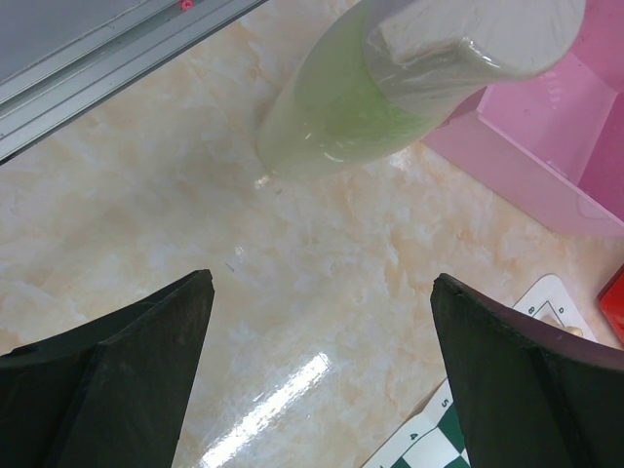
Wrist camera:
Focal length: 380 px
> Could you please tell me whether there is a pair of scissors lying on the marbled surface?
No, there are no scissors in view.
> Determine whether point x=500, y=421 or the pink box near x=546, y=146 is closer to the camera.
Point x=500, y=421.
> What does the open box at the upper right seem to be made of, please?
It seems to be made of plastic.
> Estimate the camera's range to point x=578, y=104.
33.5 cm.
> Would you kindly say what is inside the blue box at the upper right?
The box there is pink, not blue.
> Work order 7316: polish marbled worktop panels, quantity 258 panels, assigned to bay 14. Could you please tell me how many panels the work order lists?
The work order lists 258 panels.
